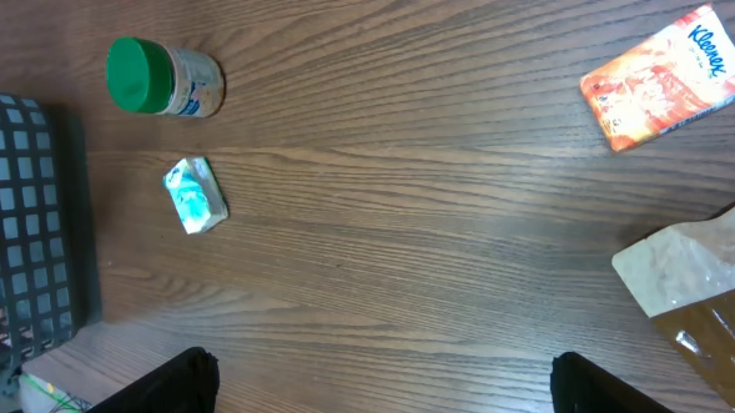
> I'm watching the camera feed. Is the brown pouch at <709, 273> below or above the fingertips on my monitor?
Above.
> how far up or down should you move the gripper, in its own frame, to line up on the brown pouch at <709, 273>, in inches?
Down 1.9 inches.
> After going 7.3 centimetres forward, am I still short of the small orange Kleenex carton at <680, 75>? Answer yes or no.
Yes.
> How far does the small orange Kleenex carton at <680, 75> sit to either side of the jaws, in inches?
Right 6.4 inches.
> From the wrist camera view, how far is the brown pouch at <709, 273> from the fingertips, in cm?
22.1 centimetres.
